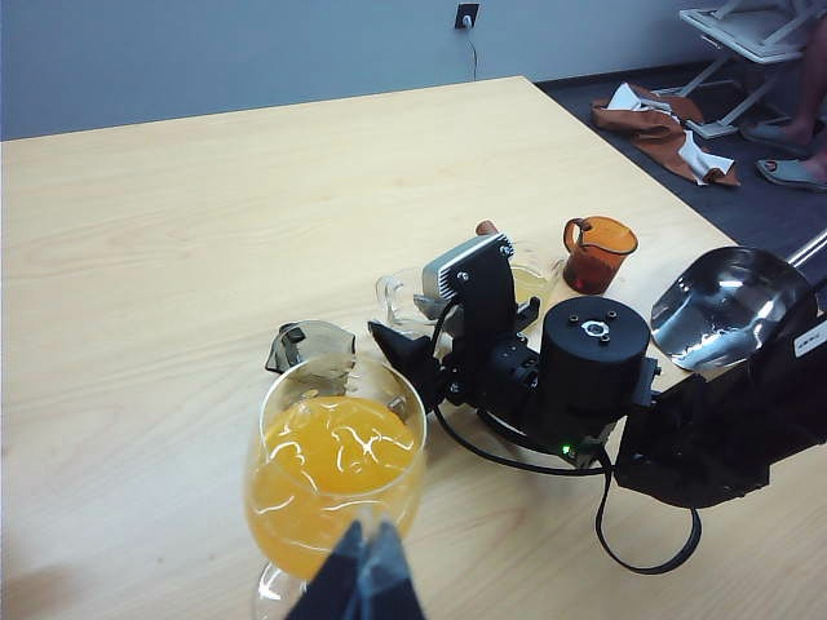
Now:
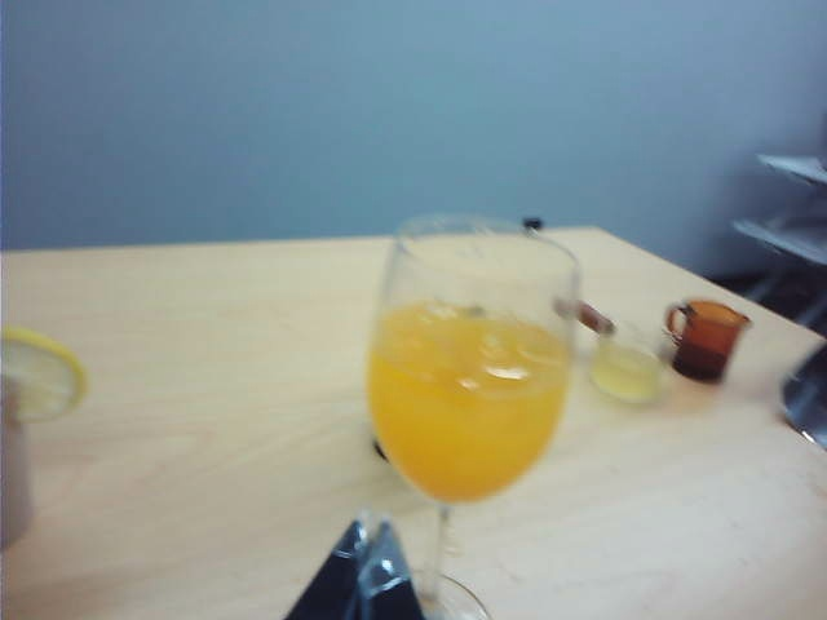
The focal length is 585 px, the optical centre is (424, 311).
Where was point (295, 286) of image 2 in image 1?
[192, 193]
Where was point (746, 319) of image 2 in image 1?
[635, 239]
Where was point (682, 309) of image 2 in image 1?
[579, 223]
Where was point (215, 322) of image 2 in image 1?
[109, 255]
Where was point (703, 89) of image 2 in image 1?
out of view
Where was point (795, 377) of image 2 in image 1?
[668, 296]
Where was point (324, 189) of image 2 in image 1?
out of view
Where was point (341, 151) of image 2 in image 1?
out of view
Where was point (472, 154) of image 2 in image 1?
out of view
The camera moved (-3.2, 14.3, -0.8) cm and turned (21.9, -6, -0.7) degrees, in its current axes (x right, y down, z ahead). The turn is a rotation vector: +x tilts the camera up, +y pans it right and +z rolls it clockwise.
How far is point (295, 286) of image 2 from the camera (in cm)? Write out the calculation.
In image 1: (192, 193)
Lens distortion: small
Without the rotation = (192, 193) rotated by (-21.9, 6, 0.7) degrees = (262, 417)
Shift in y = 417 - 286 = 131 px
Pixels from centre = 417 - 311 = 106 px
Depth = (focal length * move down - pixels from centre * move ahead) / shift = (585 * 14.3 - 106 * (-0.8)) / 131 = (8365.5 - (-84.8)) / 131 = 8450.3 / 131 = 64.5 cm
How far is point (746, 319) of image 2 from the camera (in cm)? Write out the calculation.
In image 1: (635, 239)
Lens distortion: small
Without the rotation = (635, 239) rotated by (-21.9, 6, 0.7) degrees = (715, 472)
Shift in y = 472 - 319 = 153 px
Pixels from centre = 472 - 311 = 161 px
Depth = (focal length * move down - pixels from centre * move ahead) / shift = (585 * 14.3 - 161 * (-0.8)) / 153 = (8365.5 - (-128.8)) / 153 = 8494.3 / 153 = 55.5 cm
